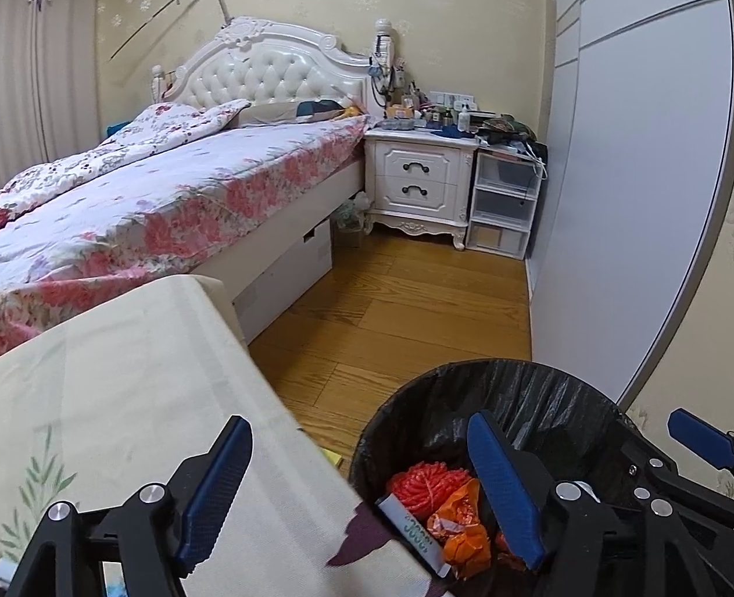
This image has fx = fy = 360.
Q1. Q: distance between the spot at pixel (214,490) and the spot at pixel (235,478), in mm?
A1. They're about 18 millimetres apart.

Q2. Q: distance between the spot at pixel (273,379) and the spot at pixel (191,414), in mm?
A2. They're about 901 millimetres apart.

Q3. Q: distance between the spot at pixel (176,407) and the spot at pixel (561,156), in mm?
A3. They're about 1466 millimetres apart.

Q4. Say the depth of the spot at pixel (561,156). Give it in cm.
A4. Maybe 117.8 centimetres.

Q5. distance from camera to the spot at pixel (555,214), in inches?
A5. Close to 47.3 inches.

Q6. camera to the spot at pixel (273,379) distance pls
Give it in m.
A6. I'd say 1.056 metres.

